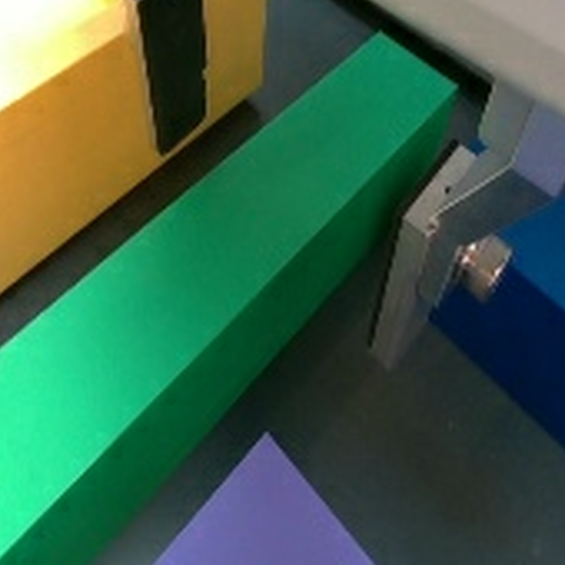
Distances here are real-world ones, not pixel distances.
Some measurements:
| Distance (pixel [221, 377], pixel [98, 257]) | 7.2 cm |
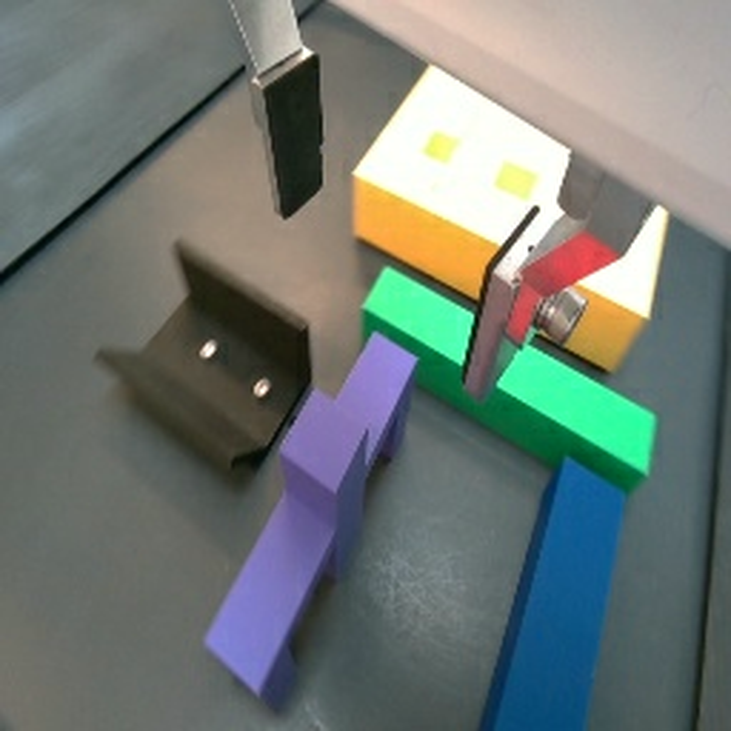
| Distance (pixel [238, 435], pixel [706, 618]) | 30.1 cm |
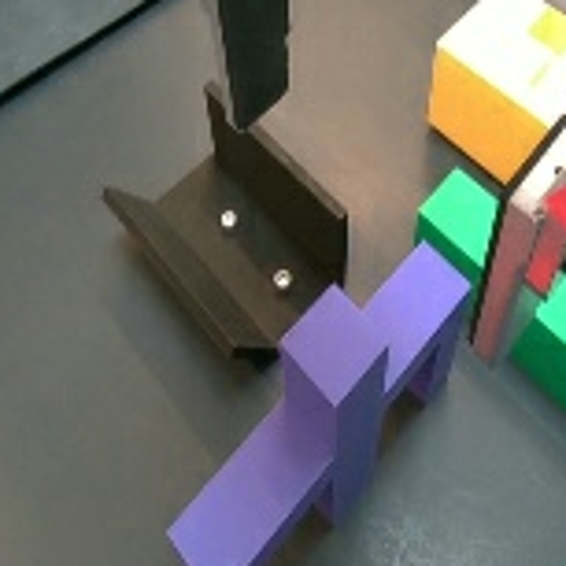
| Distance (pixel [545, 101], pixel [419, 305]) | 15.2 cm |
